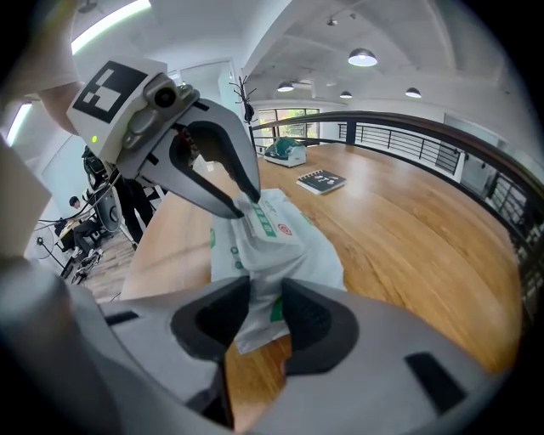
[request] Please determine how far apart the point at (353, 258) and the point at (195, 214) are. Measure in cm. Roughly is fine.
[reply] About 31 cm apart.
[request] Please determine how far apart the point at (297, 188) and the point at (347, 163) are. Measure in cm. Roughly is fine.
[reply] About 27 cm apart.
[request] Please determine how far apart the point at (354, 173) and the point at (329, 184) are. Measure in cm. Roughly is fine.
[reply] About 14 cm apart.
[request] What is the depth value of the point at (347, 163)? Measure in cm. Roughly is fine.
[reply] Around 40 cm.
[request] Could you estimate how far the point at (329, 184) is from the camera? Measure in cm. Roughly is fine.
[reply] About 27 cm.
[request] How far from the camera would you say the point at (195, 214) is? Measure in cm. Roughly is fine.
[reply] Somewhere near 28 cm.
